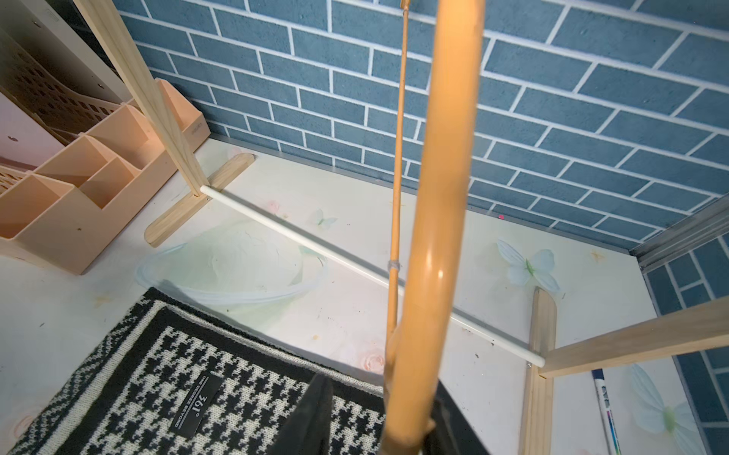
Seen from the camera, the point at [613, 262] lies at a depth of 47.5 centimeters.
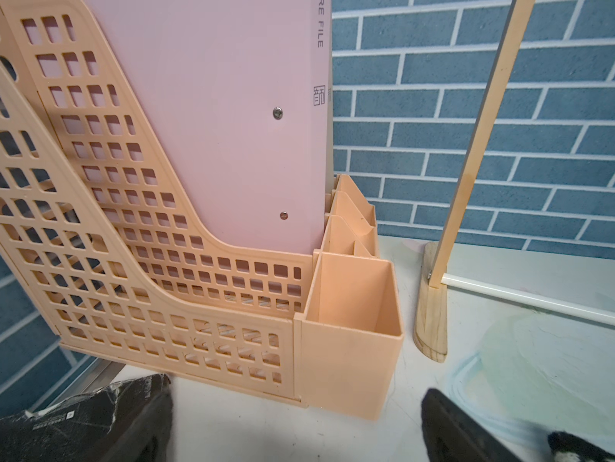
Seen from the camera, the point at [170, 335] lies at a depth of 20.6 centimeters.
